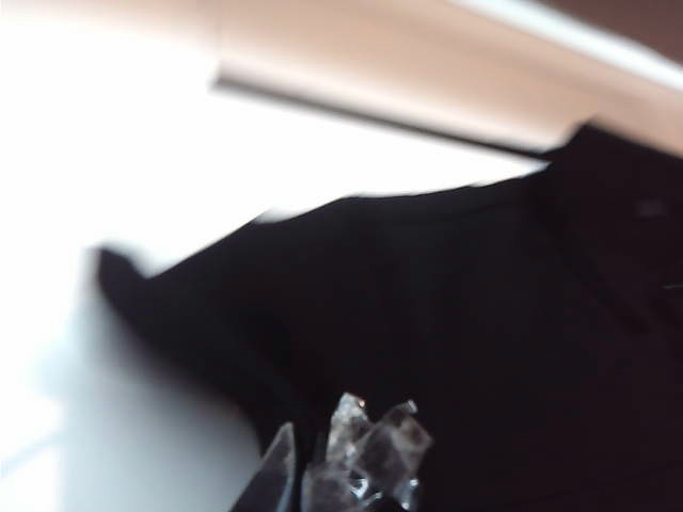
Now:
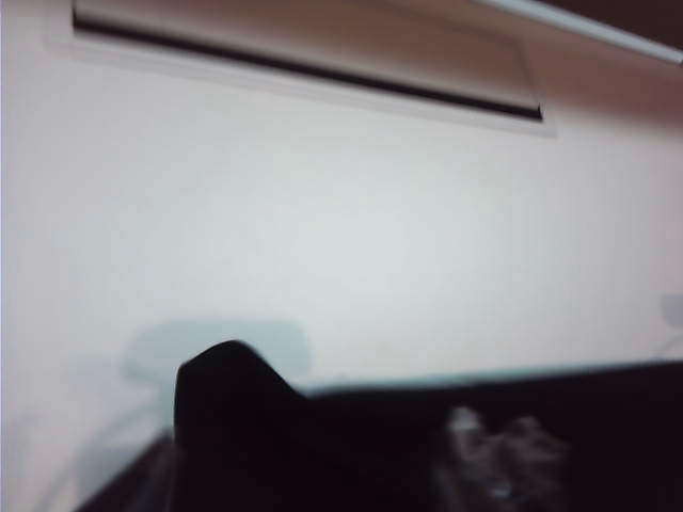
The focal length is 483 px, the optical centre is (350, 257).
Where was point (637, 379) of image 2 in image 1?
out of view
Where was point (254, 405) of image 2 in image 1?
out of view
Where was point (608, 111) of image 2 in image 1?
out of view
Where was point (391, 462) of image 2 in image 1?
out of view
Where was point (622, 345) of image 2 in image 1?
out of view
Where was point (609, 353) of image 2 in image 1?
out of view
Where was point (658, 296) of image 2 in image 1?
out of view
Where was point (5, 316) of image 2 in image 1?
out of view
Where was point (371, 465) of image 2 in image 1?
out of view
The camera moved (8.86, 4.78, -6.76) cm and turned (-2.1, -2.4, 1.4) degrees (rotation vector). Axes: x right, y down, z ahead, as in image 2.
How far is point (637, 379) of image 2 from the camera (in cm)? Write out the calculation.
In image 1: out of view, so can't triangulate
Depth ~ 33.6 cm
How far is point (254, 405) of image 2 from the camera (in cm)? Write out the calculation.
In image 1: out of view, so can't triangulate
Depth ~ 22.1 cm
